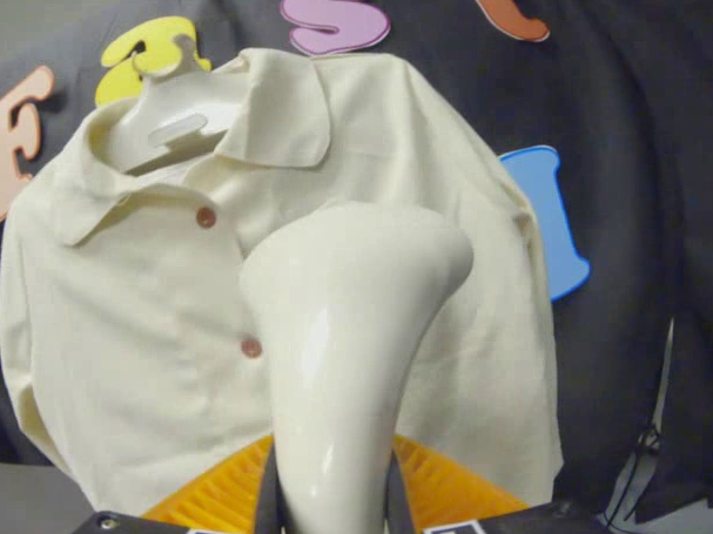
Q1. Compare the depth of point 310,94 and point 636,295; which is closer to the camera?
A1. point 310,94

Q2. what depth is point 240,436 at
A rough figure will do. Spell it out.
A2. twenty-two centimetres

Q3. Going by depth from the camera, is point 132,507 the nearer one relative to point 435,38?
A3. yes

